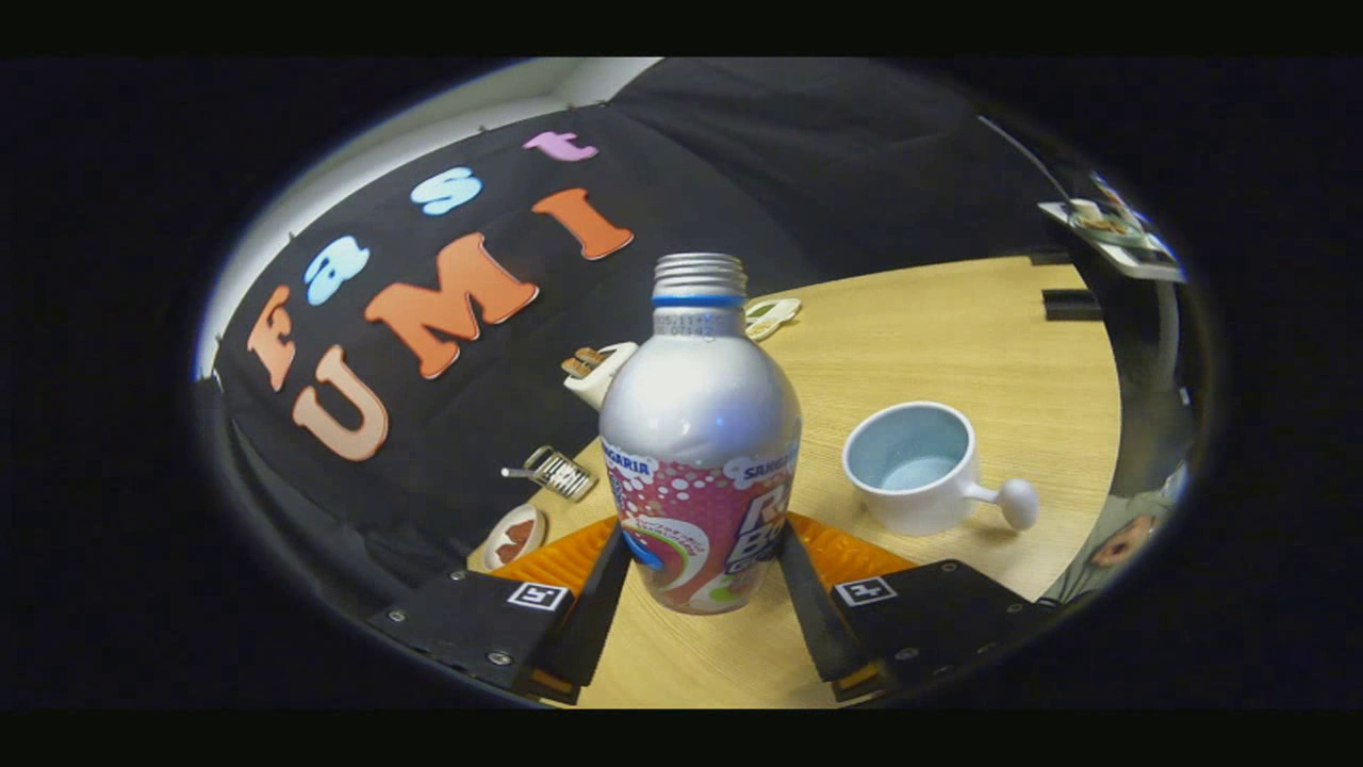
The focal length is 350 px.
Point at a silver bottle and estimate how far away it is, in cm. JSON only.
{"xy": [703, 406], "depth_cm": 8.6}
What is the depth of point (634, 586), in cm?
25.4
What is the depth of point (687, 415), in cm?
8.5
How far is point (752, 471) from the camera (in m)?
0.090
